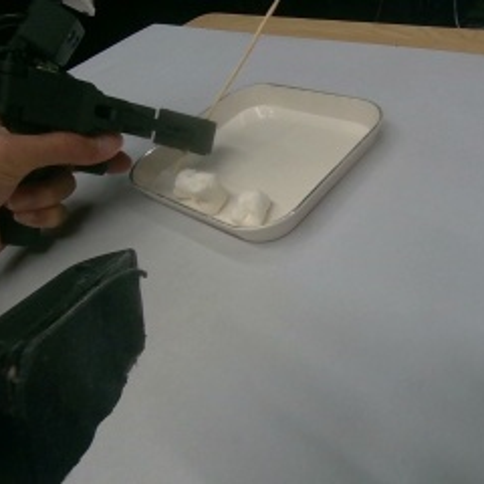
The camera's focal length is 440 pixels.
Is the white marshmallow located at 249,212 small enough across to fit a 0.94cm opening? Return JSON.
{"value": false}
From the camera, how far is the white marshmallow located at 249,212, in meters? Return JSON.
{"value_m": 0.271}
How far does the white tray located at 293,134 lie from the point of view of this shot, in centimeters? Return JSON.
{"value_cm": 34.6}
